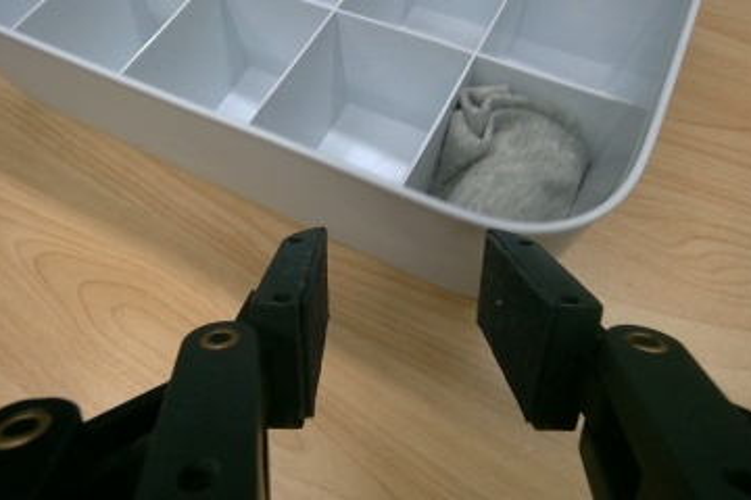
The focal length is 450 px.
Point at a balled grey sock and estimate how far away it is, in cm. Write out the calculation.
Pixel: (512, 157)
Edges: (445, 134), (584, 180)
Apparent size = √((584 - 445)² + (180 - 134)²) = 146 px
Actual size ≈ 5.8 cm
Distance from the camera = focal length · actual size / apparent size = 450 · 5.8 / 146 = 17.9 cm
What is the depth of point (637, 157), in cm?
12.4
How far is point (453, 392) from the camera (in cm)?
17.5
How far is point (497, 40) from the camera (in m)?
0.202
